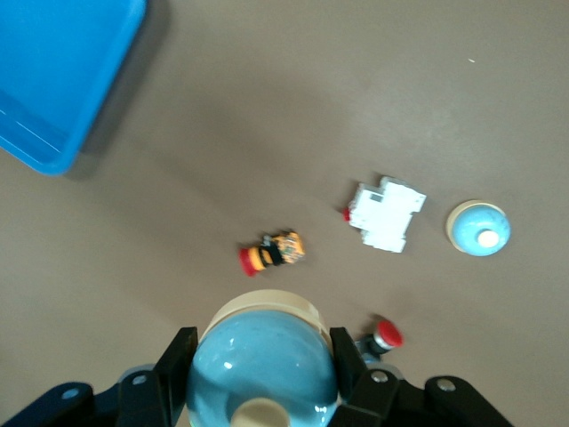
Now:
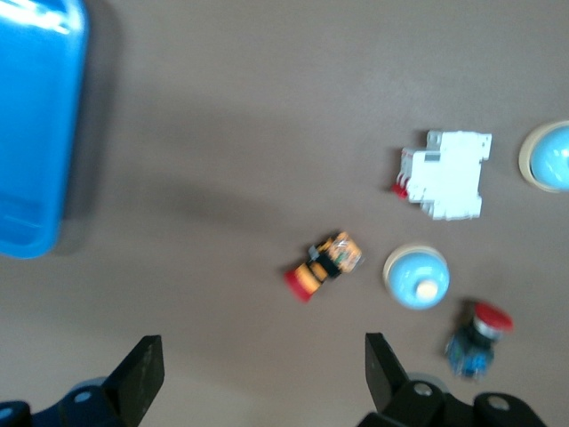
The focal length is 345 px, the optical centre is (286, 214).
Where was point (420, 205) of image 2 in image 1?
[359, 230]
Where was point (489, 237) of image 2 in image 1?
[407, 273]
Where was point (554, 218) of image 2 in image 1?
[460, 273]
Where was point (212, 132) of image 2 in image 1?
[218, 122]
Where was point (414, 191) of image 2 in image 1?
[355, 219]
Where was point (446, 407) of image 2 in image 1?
on the gripper
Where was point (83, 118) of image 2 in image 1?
[119, 77]
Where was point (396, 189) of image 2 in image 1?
[344, 213]
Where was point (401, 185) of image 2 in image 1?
[348, 211]
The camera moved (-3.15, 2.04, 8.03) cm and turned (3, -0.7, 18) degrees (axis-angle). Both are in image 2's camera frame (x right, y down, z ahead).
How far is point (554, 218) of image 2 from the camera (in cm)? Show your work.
Same point in image 1: (460, 273)
Lens distortion: small
Without the rotation = (460, 273) rotated by (-3, 0.7, -18) degrees = (479, 234)
Disparity in x = 479 - 554 = -75 px
Pixels from centre = 479 - 286 = 193 px
Depth = (focal length * move right - pixels from centre * move ahead) / disparity = (345 * (-3.15) - 193 * 8.03) / (-75) = (-1086.75 - 1549.79) / (-75) = -2636.54 / (-75) = 35.2 cm
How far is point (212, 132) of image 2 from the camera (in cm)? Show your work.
Same point in image 1: (218, 122)
Lens distortion: small
Without the rotation = (218, 122) rotated by (-3, 0.7, -18) degrees = (201, 165)
Disparity in y = 165 - 132 = 33 px
Pixels from centre = 165 - 214 = -49 px
Depth = (focal length * move down - pixels from centre * move ahead) / disparity = (345 * 2.04 - (-49) * 8.03) / 33 = (703.8 - (-393.47)) / 33 = 1097.27 / 33 = 33.3 cm
